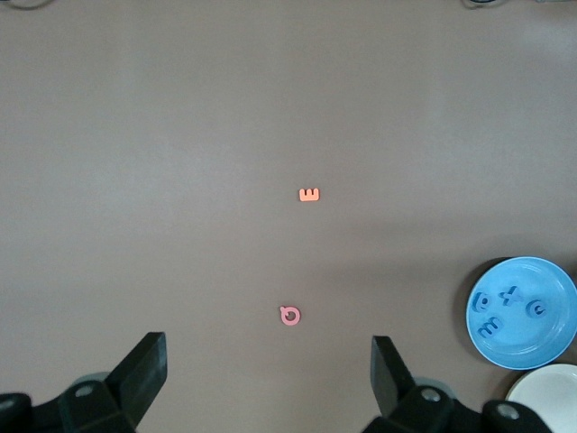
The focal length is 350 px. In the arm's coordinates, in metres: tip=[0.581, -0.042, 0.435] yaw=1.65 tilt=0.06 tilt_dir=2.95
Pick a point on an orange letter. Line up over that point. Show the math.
Orange letter: at (309, 194)
Going straight down, the gripper lands at: (282, 248)
Offset right in the image ≈ 0.048 m
Offset up in the image ≈ 0.091 m
Image right, in the arm's axes = (cos(yaw), sin(yaw)) = (cos(1.65), sin(1.65)) = (-0.079, 0.997)
Image up, in the arm's axes = (-sin(yaw), cos(yaw)) = (-0.997, -0.079)
Move = offset right × image right + offset up × image up = 0.048 × (-0.079, 0.997) + 0.091 × (-0.997, -0.079) = (-0.095, 0.041) m
Goal = tip + move = (0.581, -0.042) + (-0.095, 0.041) = (0.486, -0.001) m
Length of the move = √((-0.095)² + 0.041²) = 0.103 m
Already lined up (within 0.02 m)? 0.103 ≥ 0.02, so no
